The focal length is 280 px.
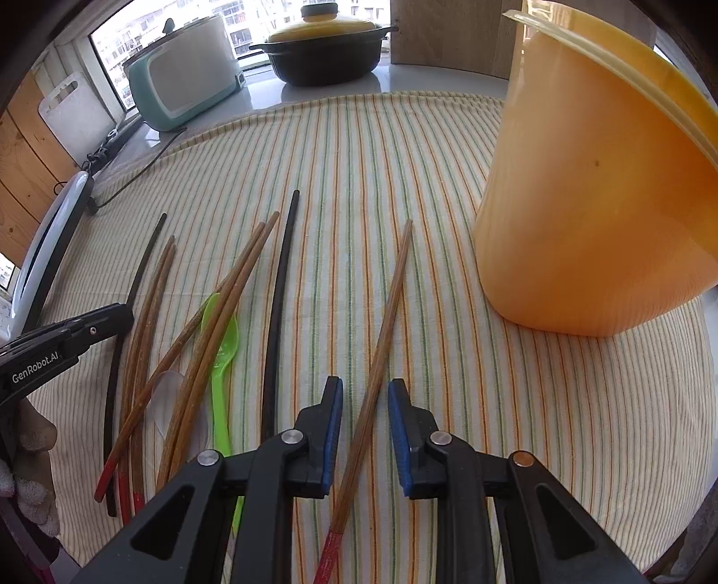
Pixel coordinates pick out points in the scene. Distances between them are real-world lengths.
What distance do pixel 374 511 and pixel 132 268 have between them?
238mm

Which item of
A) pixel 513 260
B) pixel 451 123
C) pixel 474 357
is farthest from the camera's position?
pixel 451 123

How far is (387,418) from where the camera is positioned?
0.123m

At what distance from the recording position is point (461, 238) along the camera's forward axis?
158 mm

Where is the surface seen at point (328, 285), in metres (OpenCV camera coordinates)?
(-0.018, -0.014, 0.150)

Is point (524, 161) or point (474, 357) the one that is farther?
point (474, 357)

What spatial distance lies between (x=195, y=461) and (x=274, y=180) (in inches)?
7.50

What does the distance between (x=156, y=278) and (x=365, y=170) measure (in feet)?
0.559

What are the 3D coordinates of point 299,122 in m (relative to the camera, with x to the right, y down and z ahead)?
(-0.059, -0.183, 0.216)

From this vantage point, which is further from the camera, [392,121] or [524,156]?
[392,121]

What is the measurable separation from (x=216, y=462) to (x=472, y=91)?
43.3 cm

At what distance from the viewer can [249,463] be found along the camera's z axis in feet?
0.225

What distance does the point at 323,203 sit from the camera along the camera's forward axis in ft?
0.566

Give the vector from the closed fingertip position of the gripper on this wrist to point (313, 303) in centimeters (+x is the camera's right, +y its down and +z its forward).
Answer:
(-2.6, -4.1, 1.7)

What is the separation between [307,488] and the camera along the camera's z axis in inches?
2.49

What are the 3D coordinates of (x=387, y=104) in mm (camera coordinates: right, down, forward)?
(26, -213, 224)

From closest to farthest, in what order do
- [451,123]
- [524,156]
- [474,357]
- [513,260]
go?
1. [524,156]
2. [513,260]
3. [474,357]
4. [451,123]

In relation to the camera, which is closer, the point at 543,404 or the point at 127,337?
the point at 543,404

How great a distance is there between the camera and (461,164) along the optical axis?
0.608 ft

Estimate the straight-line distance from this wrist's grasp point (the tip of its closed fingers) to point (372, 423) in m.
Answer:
0.018

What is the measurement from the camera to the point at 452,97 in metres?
0.232

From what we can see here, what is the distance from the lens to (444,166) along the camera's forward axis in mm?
184

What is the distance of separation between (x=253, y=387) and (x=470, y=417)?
0.359 feet

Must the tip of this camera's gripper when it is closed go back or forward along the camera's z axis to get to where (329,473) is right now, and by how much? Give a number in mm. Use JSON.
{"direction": "back", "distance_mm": 61}

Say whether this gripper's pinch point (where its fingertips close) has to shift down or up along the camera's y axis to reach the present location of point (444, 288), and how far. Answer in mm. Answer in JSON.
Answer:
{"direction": "up", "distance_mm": 50}

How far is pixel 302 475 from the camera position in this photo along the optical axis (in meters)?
0.065

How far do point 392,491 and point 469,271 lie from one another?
0.407 feet
